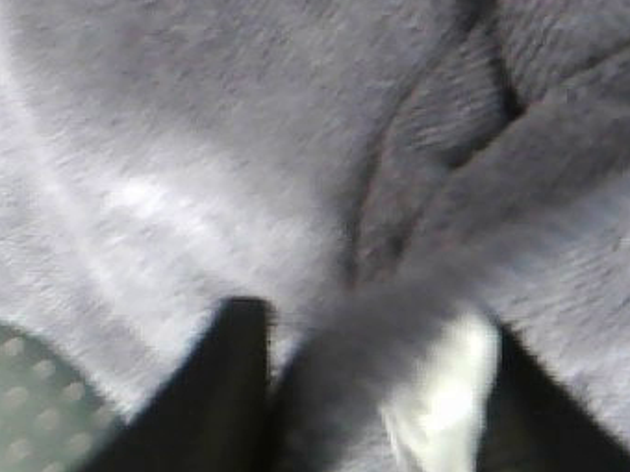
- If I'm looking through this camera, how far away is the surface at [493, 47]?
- It's roughly 0.125 m from the lens.
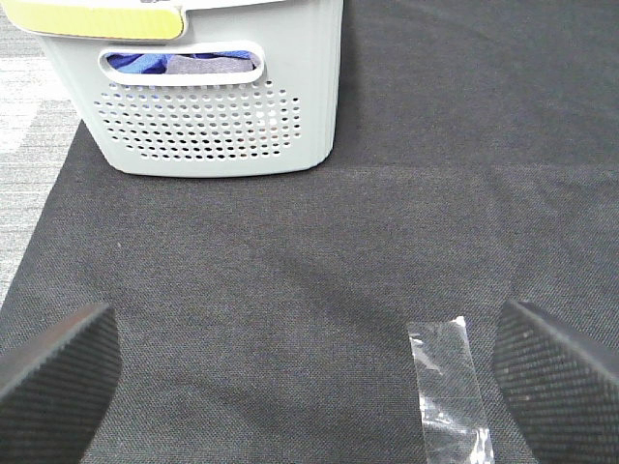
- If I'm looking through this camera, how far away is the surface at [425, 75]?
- It's roughly 0.558 m from the lens.
